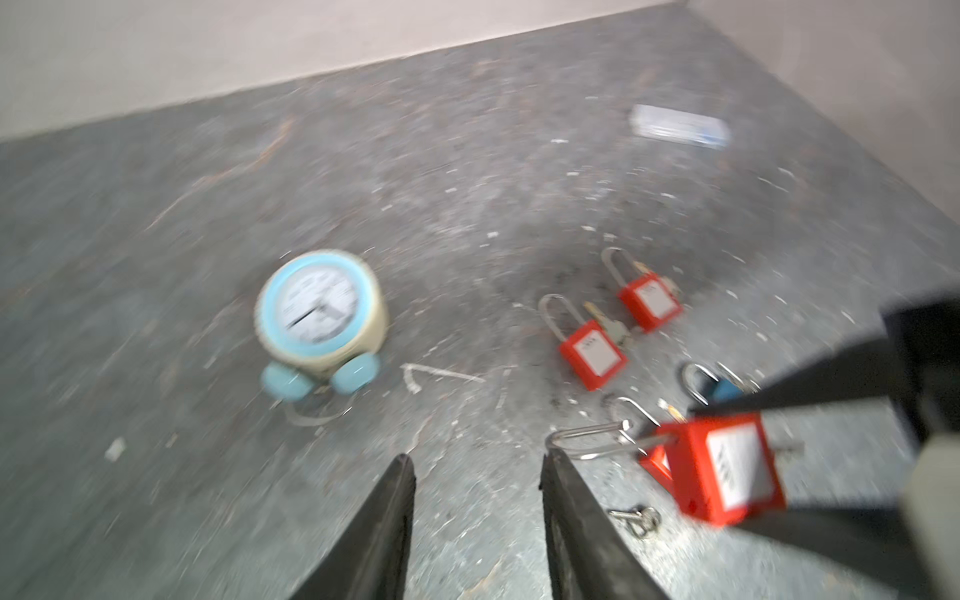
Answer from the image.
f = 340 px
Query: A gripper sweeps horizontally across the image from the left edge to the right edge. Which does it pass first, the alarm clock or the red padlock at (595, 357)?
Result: the alarm clock
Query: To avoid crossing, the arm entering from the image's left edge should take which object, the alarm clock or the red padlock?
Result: the alarm clock
